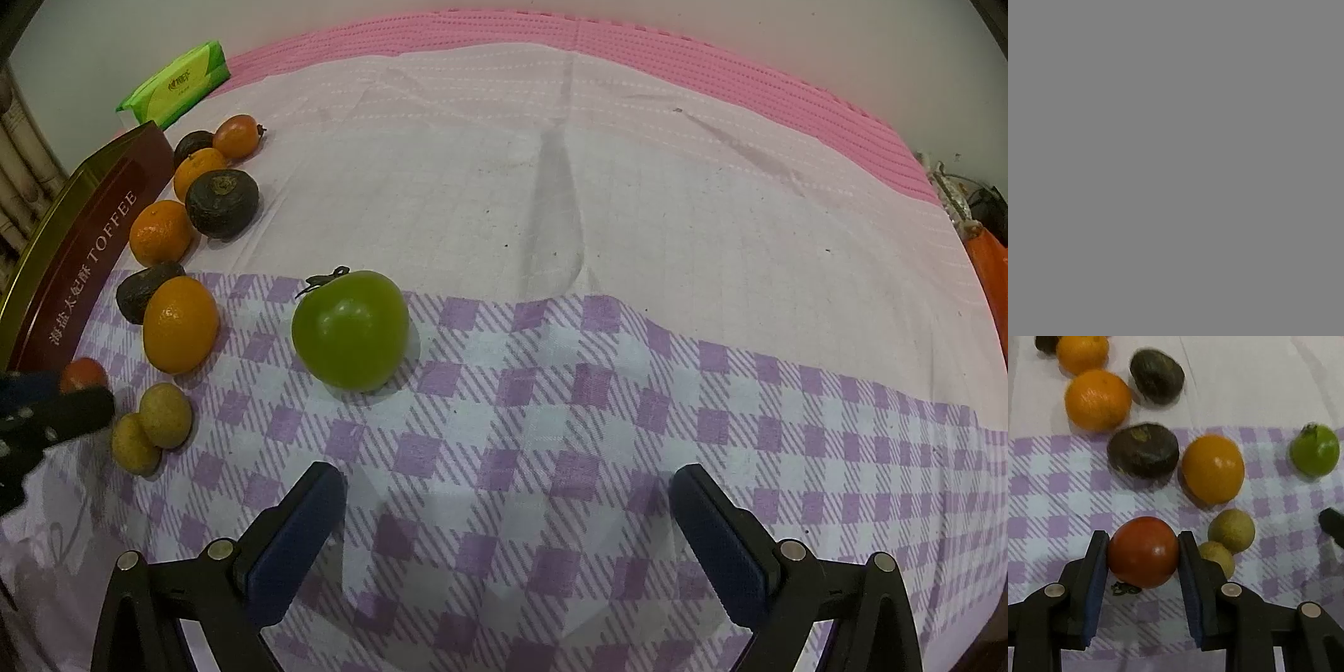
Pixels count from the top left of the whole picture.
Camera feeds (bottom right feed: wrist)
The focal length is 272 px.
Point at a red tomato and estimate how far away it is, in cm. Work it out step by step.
Pixel: (1144, 552)
Edge pixels: (1108, 552), (1179, 552)
Size in pixels = 1179 − 1108 = 71 px
Actual size ≈ 2.9 cm
Distance = focal length × actual size ÷ size in pixels = 272 × 2.9 ÷ 71 = 11.1 cm
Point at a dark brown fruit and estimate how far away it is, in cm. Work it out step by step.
Pixel: (1143, 450)
Edge pixels: (1107, 451), (1179, 451)
Size in pixels = 1179 − 1107 = 72 px
Actual size ≈ 3.9 cm
Distance = focal length × actual size ÷ size in pixels = 272 × 3.9 ÷ 72 = 14.7 cm
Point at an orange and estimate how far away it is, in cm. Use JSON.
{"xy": [1213, 469], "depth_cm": 13.6}
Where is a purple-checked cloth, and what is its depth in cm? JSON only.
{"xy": [1040, 491], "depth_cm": 15.3}
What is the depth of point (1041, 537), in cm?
14.3
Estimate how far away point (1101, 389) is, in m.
0.147
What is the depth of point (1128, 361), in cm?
19.6
